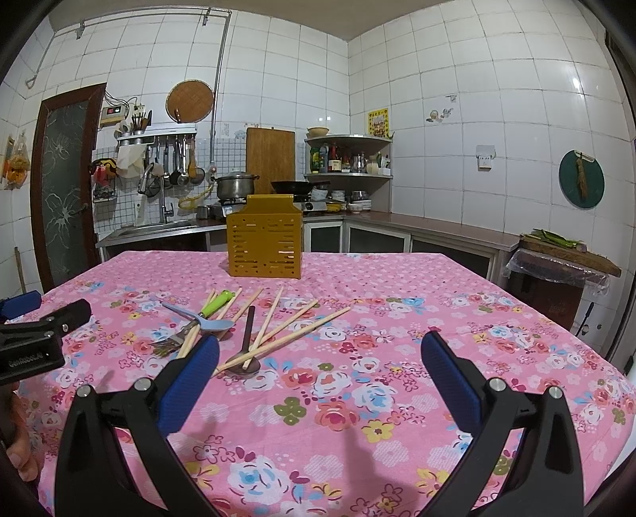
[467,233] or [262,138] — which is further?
[262,138]

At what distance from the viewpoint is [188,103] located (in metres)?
1.32

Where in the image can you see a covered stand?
(557, 271)

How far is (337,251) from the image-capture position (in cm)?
171.2

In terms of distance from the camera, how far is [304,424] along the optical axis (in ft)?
0.54

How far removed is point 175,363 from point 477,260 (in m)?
1.18

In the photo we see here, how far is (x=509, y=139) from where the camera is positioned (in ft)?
3.48

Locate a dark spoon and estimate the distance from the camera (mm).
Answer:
(249, 330), 295 mm

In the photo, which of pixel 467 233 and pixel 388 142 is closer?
pixel 467 233

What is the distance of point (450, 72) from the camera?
122.3 cm

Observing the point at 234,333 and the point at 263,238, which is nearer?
the point at 234,333

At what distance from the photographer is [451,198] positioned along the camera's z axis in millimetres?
1533

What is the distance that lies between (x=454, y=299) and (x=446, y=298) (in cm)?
1.6

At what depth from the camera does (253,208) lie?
1.743ft

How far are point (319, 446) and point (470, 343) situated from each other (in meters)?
0.23

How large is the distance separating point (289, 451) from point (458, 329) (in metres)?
0.28

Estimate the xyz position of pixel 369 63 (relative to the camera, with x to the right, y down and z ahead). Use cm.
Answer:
(49.7, -196.5, 180.1)

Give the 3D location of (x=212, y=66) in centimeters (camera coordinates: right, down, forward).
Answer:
(-83.8, -152.6, 132.6)

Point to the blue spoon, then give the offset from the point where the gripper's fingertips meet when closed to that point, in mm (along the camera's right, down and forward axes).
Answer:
(215, 324), offset (-132, 44, 154)

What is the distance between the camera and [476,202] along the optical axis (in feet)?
4.53
